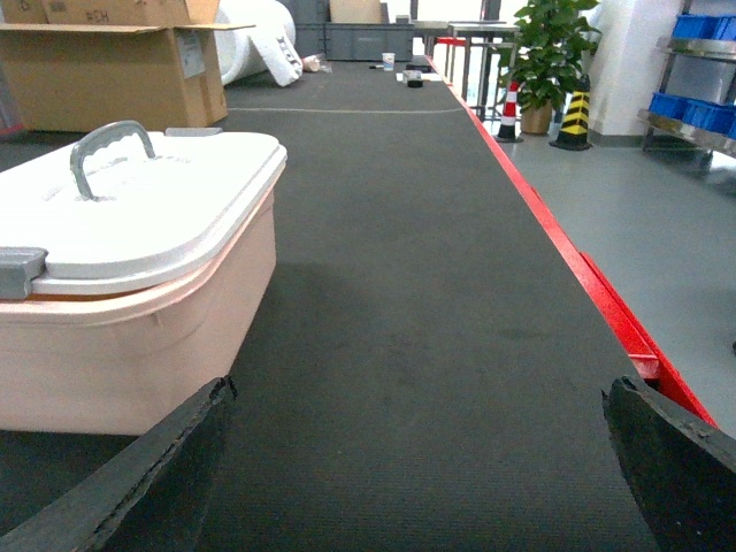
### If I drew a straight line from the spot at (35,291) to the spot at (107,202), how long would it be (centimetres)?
10.3

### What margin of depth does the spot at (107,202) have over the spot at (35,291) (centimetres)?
8.0

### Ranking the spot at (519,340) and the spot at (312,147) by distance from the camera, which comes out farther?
spot at (312,147)

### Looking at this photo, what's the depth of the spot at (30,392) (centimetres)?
31.0

